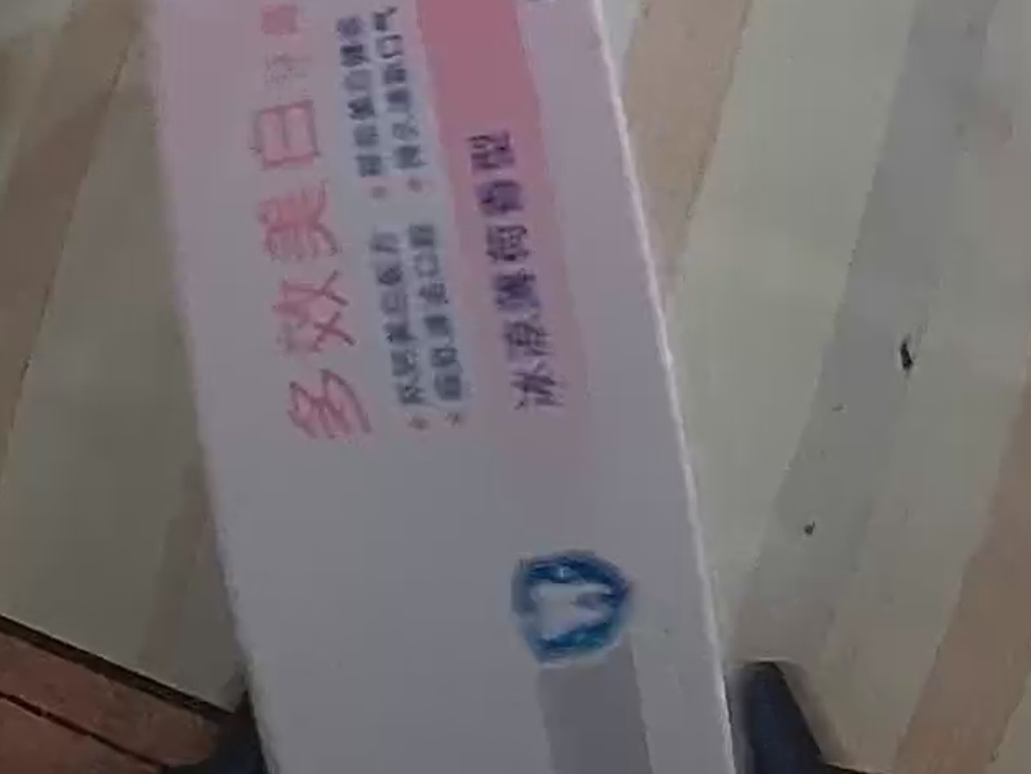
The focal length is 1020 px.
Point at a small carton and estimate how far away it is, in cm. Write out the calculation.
Location: (455, 513)
Edge pixels: (240, 631), (699, 550)
Size in pixels = sqrt((699 - 240)^2 + (631 - 550)^2) = 466 px
Real size ≈ 4.4 cm
Distance from the camera = focal length * real size / size in pixels = 1020 * 4.4 / 466 = 9.6 cm
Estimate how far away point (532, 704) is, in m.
0.093
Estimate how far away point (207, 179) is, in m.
0.093
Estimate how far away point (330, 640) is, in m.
0.094
